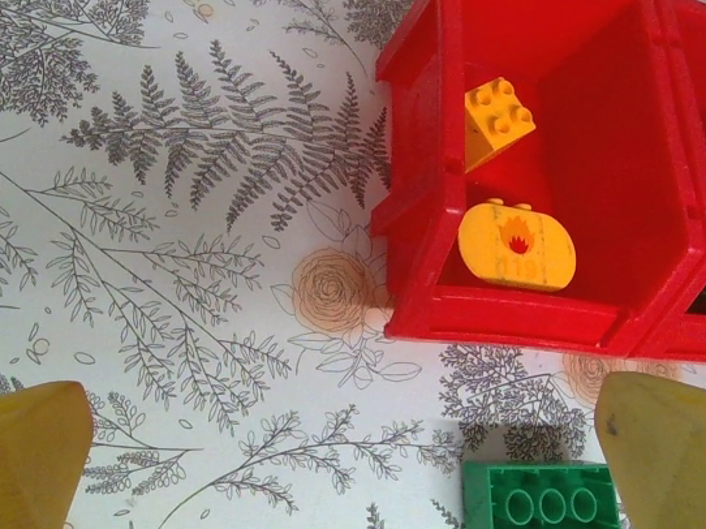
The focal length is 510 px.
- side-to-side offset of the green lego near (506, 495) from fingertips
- 7.0 centimeters to the right or so.
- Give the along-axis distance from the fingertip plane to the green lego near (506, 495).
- It's 6.8 centimeters.
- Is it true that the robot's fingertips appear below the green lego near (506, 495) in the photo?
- No.
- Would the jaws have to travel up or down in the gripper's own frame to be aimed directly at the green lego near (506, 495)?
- Move down.
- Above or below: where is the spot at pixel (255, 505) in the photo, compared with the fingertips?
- The spot at pixel (255, 505) appears below the fingertips in the photo.
